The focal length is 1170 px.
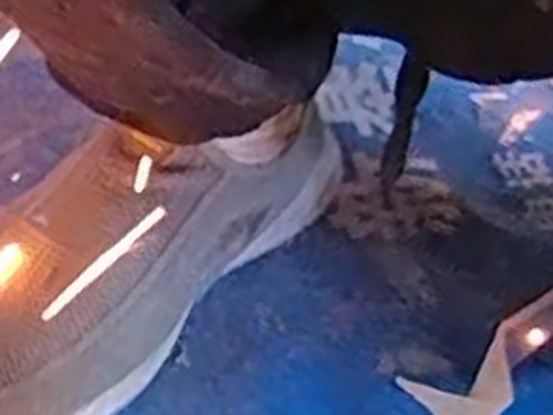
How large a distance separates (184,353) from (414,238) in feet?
0.473

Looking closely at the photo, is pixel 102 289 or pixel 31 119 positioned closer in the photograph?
pixel 102 289

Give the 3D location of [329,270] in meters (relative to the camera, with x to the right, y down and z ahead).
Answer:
(0.026, 0.031, 0.578)

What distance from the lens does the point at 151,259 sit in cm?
49.2

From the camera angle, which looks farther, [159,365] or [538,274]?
[538,274]

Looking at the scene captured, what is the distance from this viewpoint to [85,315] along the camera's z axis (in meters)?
0.478

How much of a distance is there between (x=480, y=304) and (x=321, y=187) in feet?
0.321

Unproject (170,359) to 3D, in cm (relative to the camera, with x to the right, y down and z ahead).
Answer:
(-4.8, 6.8, 52.3)

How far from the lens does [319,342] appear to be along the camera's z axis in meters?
0.544

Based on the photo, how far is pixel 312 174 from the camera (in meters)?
0.578

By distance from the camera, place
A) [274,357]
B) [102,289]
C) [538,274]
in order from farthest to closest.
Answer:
1. [538,274]
2. [274,357]
3. [102,289]

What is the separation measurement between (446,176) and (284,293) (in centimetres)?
13.1

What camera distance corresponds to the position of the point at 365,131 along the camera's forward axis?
2.181 ft

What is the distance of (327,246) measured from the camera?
58.9 centimetres

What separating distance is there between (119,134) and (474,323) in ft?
0.625

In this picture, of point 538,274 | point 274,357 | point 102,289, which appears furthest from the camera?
point 538,274

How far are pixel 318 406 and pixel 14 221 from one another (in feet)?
0.515

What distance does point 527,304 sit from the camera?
551mm

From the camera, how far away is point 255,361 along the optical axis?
53.1 centimetres

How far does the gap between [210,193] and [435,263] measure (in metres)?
0.142

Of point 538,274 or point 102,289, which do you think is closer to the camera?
point 102,289

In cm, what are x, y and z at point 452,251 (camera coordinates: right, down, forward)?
(8.9, 2.3, 59.9)

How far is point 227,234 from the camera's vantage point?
515 millimetres
